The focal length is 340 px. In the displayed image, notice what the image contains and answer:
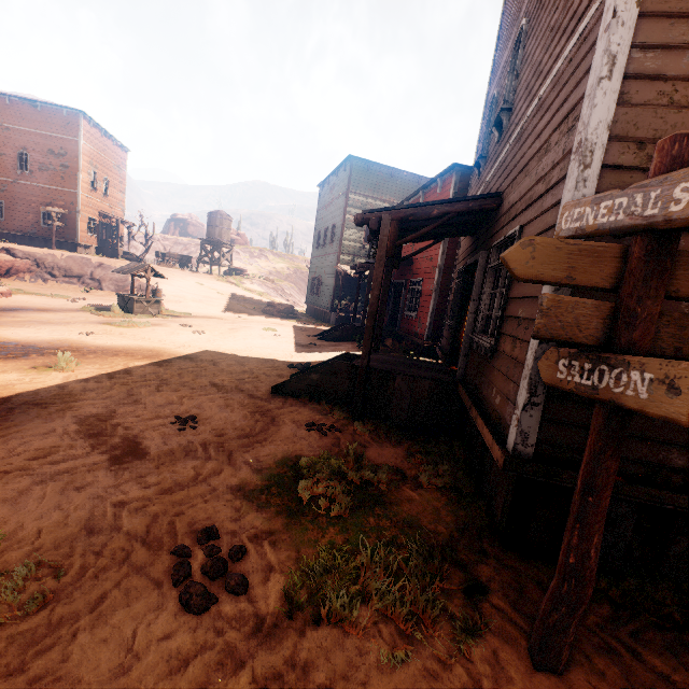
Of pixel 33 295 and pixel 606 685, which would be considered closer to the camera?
pixel 606 685

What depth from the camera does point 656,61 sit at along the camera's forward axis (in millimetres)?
2617

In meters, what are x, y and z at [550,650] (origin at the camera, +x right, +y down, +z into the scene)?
(1.31, 1.94, 2.19)

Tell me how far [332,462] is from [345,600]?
2.04m

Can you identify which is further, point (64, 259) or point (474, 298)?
point (64, 259)

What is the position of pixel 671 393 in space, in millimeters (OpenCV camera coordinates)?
(1463, 219, 1543)

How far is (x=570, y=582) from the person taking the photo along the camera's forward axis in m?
2.09

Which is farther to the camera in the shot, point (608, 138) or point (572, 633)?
point (608, 138)

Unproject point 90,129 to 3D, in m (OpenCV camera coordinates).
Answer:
(-21.20, -17.96, 28.81)

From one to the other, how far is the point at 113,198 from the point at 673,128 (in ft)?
137

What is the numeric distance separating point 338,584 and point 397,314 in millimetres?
15317

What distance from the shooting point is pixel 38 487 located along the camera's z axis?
3379mm

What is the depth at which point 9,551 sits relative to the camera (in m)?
2.65

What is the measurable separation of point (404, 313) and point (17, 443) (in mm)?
13324

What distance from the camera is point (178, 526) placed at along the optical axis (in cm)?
309

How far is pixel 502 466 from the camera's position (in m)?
3.10

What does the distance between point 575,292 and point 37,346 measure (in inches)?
423

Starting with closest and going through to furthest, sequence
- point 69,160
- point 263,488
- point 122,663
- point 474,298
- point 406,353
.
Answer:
point 122,663, point 263,488, point 474,298, point 406,353, point 69,160

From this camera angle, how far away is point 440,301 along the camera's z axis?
41.2 ft

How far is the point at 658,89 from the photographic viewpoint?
8.67 ft

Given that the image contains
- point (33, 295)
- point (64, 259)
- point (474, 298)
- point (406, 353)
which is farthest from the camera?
point (64, 259)

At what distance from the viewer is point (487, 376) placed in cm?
454

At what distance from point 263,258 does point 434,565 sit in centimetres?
5308
